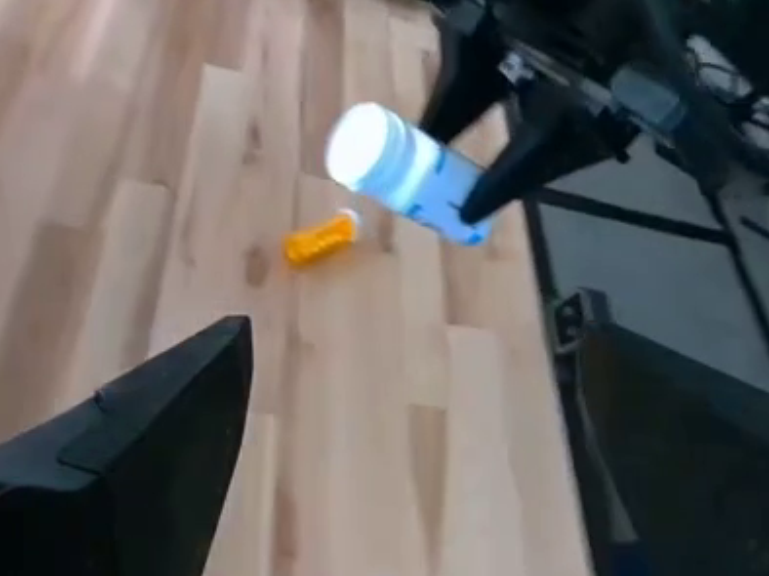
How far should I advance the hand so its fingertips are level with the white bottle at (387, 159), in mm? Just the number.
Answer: 185
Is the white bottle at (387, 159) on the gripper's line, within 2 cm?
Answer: yes
